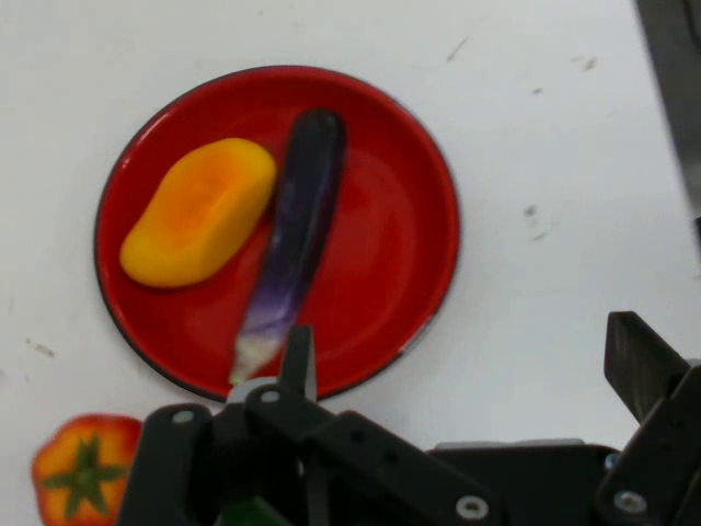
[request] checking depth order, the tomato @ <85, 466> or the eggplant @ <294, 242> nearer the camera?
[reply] The tomato is closer.
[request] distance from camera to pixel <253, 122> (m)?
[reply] 0.483 m from the camera.
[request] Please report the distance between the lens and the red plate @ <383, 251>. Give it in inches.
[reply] Close to 17.6 in.
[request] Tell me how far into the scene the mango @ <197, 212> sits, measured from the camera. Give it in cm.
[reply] Close to 41.5 cm.
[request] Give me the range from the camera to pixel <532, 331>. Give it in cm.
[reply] Estimated at 42.4 cm.
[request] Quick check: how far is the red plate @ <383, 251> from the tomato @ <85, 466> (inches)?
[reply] Best guess: 8.7 in.
